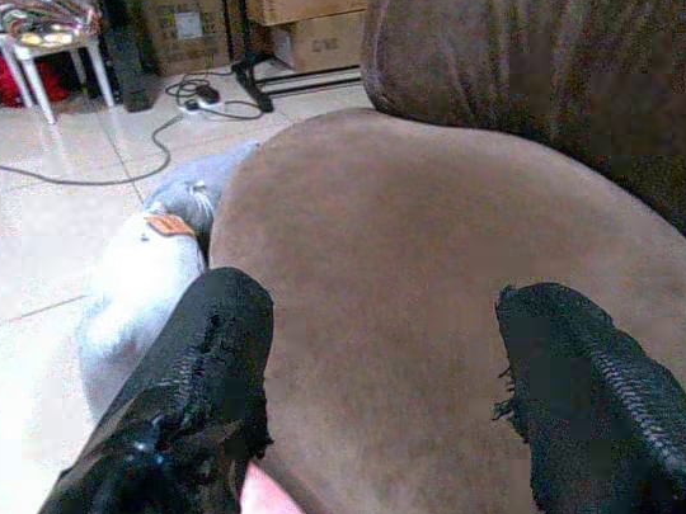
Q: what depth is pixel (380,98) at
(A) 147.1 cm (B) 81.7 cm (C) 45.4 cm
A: B
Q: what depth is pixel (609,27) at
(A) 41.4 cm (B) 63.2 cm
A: B
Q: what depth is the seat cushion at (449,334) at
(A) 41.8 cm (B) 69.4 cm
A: A
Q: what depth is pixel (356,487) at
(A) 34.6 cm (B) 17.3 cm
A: A
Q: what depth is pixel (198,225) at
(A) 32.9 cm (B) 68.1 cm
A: B
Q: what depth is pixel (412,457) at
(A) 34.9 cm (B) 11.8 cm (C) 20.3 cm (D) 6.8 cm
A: A
